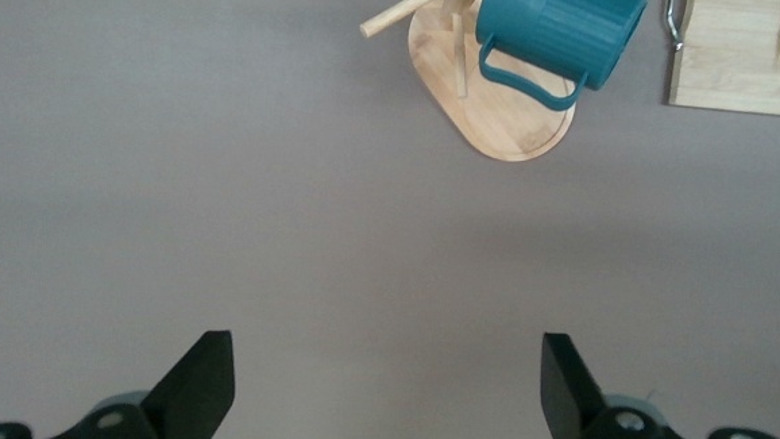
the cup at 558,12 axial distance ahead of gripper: 0.20 m
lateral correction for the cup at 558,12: right
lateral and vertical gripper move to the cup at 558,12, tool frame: right by 0.10 m, up by 0.15 m
